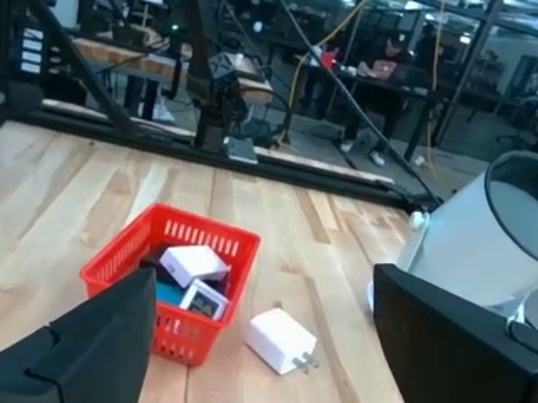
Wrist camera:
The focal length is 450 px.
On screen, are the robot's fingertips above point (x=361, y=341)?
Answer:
Yes.
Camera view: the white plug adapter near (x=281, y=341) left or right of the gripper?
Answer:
Right.
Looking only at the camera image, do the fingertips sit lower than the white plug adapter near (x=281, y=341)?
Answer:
No.
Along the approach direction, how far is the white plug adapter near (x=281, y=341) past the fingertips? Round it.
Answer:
20 centimeters.
